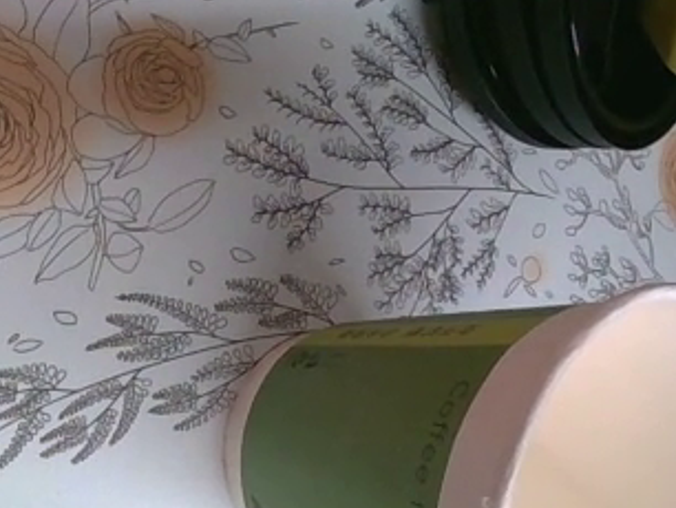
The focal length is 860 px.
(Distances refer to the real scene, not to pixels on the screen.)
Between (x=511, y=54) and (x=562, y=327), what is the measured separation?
115 mm

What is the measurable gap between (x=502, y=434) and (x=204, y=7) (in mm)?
141

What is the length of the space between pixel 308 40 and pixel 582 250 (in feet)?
0.416

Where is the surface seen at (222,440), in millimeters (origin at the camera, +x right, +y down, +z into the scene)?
(-30, 48, 220)

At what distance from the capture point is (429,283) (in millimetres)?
260

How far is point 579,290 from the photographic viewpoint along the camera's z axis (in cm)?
29.9

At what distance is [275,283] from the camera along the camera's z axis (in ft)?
0.755

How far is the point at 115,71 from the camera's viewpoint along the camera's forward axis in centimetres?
20.6

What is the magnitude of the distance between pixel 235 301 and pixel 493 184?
99mm

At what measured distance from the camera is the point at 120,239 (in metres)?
0.206

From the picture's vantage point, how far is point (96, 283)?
0.665 feet

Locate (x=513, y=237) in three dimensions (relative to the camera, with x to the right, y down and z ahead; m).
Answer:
(0.057, -0.005, 0.281)

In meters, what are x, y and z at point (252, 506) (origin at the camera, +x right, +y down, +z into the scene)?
(-0.020, 0.060, 0.204)

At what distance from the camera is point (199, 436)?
0.217 m

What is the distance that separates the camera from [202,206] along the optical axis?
218 mm

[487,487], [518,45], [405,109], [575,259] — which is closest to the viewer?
[487,487]

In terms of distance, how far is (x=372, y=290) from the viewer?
24.8 centimetres

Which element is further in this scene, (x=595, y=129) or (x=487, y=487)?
(x=595, y=129)

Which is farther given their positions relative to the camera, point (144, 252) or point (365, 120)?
point (365, 120)

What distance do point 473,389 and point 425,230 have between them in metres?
0.123

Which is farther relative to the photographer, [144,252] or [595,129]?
[595,129]

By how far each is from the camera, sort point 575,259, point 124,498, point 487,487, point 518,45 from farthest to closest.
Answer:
point 575,259, point 518,45, point 124,498, point 487,487

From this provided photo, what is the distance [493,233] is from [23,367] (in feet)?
0.490
